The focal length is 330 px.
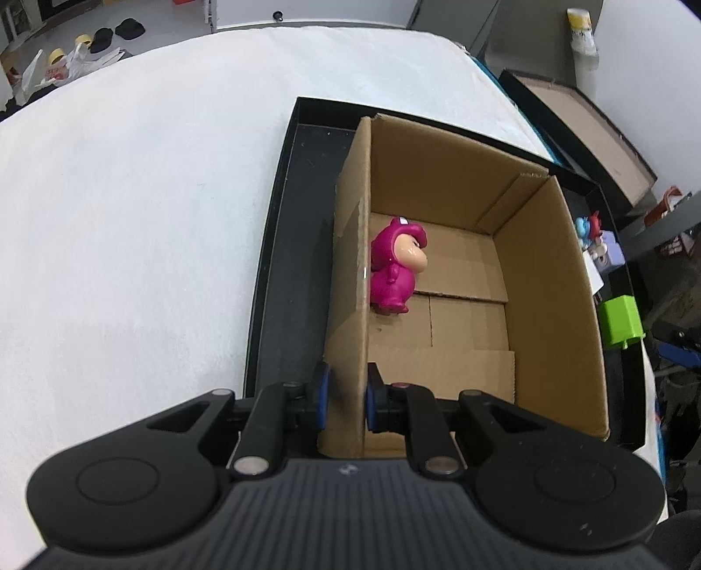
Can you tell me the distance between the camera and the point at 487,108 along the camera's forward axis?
389 mm

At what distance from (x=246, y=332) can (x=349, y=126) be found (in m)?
0.236

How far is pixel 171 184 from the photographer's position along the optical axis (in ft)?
0.834

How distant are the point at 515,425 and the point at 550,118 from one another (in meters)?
0.598

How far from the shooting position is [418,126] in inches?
7.27

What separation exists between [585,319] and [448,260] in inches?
4.87

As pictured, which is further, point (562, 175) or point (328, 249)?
point (562, 175)

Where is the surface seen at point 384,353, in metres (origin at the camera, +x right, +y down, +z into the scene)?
(0.025, 0.041, 0.213)

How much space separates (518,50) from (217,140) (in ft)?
2.368

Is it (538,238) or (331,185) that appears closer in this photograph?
(538,238)

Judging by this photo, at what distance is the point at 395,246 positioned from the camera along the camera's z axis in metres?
0.215

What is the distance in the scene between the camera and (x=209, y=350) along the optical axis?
21.4 cm

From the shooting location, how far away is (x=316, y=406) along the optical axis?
9.9 cm

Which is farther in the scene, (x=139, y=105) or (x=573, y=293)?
(x=139, y=105)

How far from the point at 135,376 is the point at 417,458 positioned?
0.216m

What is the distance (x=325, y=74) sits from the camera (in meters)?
0.350

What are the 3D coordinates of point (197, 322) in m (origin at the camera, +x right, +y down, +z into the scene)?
(-0.108, 0.022, 0.219)

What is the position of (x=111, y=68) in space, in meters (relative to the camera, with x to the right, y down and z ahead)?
(-0.339, -0.321, 0.291)

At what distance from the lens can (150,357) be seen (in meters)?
0.202

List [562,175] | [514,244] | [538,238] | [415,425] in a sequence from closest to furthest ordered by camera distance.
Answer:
[415,425] < [538,238] < [514,244] < [562,175]

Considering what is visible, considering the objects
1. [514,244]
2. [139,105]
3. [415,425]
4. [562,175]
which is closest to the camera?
[415,425]

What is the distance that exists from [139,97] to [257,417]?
16.00 inches

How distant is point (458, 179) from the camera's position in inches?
8.66
